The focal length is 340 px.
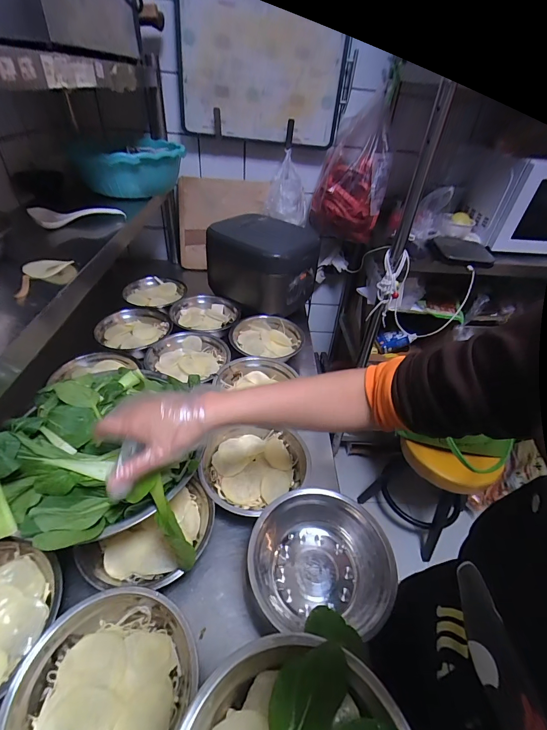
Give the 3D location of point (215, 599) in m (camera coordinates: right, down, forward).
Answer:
(-0.083, 0.334, 0.481)

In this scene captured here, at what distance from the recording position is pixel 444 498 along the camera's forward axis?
1214mm

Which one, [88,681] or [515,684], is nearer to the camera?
[515,684]

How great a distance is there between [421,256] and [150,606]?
99.8 centimetres

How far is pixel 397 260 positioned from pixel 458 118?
0.345 metres

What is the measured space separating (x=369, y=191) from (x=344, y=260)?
255 mm

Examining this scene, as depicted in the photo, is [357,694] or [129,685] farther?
[129,685]

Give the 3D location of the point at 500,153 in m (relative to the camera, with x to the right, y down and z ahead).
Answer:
(0.602, -0.562, 0.897)

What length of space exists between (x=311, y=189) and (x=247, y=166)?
0.242 meters

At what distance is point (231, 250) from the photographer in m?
0.958

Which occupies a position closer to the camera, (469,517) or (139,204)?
(139,204)

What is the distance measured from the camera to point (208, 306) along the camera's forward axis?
3.312ft

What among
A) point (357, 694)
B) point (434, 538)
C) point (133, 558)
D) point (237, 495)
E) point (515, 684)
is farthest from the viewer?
point (434, 538)

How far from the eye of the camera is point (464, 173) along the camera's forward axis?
1033mm

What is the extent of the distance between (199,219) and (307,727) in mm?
1246

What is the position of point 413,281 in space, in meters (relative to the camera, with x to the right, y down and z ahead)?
(0.444, -0.265, 1.071)

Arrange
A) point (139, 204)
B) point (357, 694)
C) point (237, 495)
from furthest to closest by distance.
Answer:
1. point (139, 204)
2. point (237, 495)
3. point (357, 694)

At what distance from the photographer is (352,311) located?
4.513 feet

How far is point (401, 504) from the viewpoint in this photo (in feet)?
4.756

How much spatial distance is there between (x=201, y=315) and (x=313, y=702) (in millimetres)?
829

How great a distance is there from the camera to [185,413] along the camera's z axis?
376 mm

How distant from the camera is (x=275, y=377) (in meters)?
0.800

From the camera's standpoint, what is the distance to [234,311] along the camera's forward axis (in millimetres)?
989
